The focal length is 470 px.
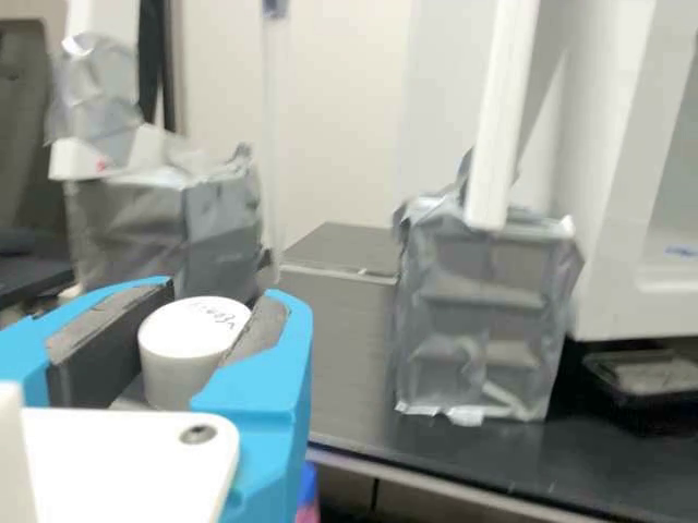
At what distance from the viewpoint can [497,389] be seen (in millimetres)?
272

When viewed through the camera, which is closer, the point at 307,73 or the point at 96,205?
the point at 96,205

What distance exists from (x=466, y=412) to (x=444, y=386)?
19 mm

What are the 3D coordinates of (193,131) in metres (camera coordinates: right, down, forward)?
(-0.373, -0.304, 1.116)

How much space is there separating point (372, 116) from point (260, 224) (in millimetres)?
665

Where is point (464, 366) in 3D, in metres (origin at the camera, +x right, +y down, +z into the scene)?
(0.063, 0.060, 0.270)

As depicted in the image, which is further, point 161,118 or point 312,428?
point 161,118

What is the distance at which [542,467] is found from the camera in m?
0.240

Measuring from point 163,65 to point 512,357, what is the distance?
1.029 metres

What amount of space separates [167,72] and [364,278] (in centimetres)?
80.1

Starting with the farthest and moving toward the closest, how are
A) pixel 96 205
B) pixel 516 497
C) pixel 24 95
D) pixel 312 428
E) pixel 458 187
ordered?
pixel 24 95 > pixel 96 205 > pixel 458 187 > pixel 312 428 > pixel 516 497

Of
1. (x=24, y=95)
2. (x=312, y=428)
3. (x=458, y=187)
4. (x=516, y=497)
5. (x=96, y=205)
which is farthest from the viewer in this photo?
(x=24, y=95)

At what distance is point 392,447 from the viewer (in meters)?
0.247

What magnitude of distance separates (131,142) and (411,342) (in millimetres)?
241

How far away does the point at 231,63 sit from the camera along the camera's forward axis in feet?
3.443

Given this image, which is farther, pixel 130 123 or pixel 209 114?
pixel 209 114

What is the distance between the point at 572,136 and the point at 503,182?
0.275 ft

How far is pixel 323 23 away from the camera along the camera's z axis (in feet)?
3.215

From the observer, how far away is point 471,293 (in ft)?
0.848

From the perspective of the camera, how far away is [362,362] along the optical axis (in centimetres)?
33.2

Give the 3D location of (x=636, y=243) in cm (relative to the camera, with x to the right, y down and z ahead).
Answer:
(16.3, -1.0, 27.8)

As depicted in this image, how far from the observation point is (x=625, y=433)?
0.890ft

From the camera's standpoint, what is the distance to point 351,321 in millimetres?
395
